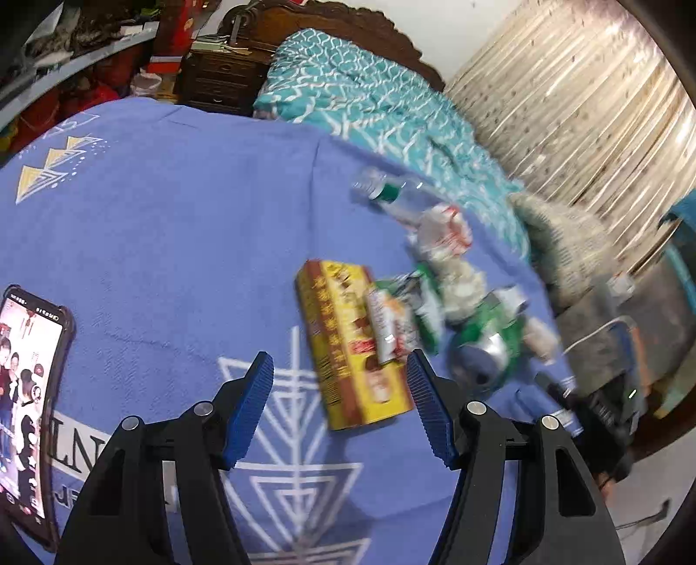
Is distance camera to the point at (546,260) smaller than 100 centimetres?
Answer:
yep
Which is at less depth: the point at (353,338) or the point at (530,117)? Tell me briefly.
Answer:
The point at (353,338), I think.
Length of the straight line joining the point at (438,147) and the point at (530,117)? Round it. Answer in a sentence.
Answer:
I'd say 98 centimetres.
